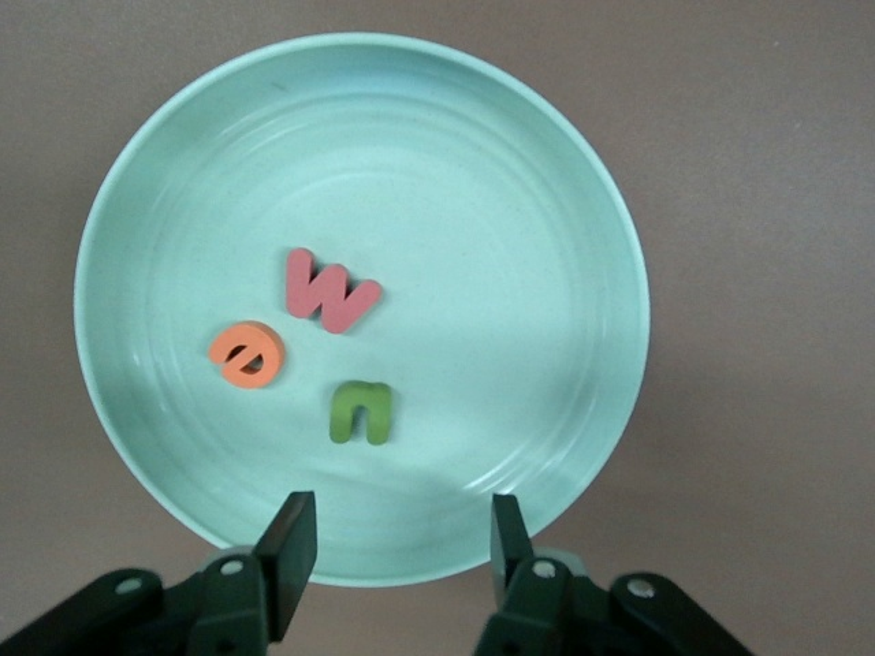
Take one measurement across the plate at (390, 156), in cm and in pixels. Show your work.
Real size: about 19.7 cm
Edges: (91, 209), (632, 405)
Size in the image = sqrt((632 - 91)^2 + (405 - 209)^2) = 575 px
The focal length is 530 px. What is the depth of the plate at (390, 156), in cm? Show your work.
Distance from the camera = focal length * real size / size in the image = 530 * 19.7 / 575 = 18.2 cm
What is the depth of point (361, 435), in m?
0.218
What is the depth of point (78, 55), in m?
0.183
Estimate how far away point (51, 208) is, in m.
0.194
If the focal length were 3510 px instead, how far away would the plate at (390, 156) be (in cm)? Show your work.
Distance from the camera = focal length * real size / size in the image = 3510 * 19.7 / 575 = 120.3 cm
